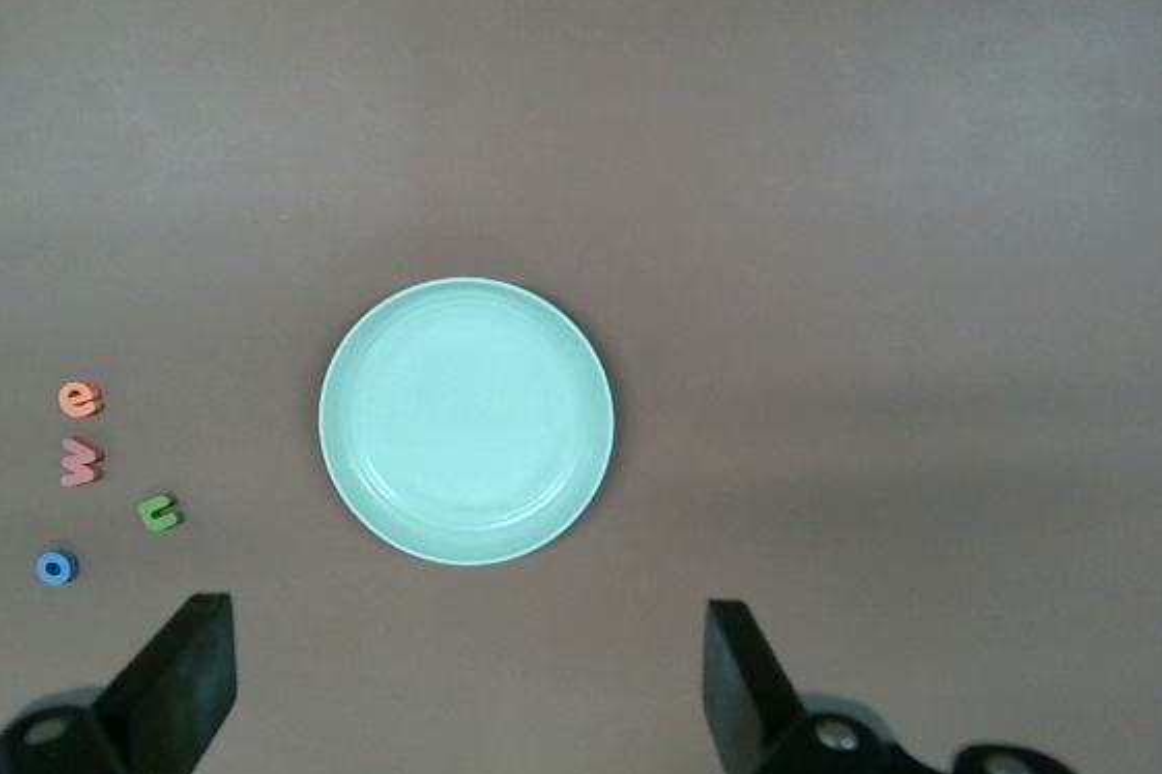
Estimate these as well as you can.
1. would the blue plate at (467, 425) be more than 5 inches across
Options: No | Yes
Yes
